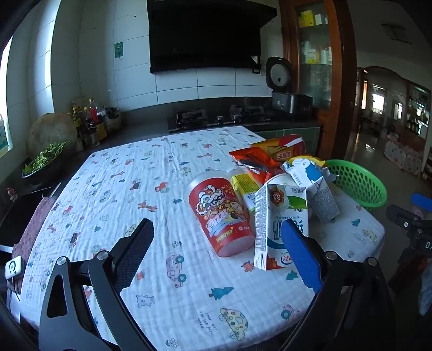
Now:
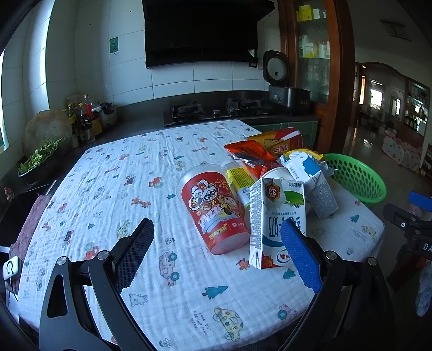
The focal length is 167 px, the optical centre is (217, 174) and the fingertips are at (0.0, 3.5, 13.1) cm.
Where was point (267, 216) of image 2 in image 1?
[272, 220]
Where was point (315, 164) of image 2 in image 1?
[317, 170]
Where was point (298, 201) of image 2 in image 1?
[301, 205]
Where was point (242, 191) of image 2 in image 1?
[247, 196]
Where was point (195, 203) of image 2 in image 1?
[203, 208]
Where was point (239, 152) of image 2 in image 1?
[244, 158]
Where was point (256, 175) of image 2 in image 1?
[261, 181]
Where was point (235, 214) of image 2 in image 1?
[241, 218]
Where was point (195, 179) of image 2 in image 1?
[203, 184]
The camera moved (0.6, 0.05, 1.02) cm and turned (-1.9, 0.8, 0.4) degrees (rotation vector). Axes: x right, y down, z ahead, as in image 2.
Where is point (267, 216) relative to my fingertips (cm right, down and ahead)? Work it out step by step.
Same point in image 1: (272, 220)
Lens distortion: small
Without the rotation = (272, 220) rotated by (1.9, -0.8, -0.4) degrees = (269, 214)
Parallax in x = 269 - 267 = 2 px, too small to triangulate
Estimated depth ≈ 17.9 cm
Right of the camera ≈ 5.7 cm
Down from the camera ≈ 4.7 cm
Offset = (right, down, depth) - fingertips = (5.7, 4.7, 17.9) - (0.0, 3.5, 13.1) = (5.7, 1.2, 4.8) cm
Would closing now pinch that exact spot? no
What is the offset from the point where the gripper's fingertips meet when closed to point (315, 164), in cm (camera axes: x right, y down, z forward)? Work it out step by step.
Same point in image 1: (317, 170)
Lens distortion: too large to triangulate
Estimated depth ≈ 21.2 cm
Right of the camera ≈ 14.2 cm
Down from the camera ≈ -1.4 cm
Offset = (right, down, depth) - fingertips = (14.2, -1.4, 21.2) - (0.0, 3.5, 13.1) = (14.2, -4.9, 8.1) cm
Would closing now pinch that exact spot? no
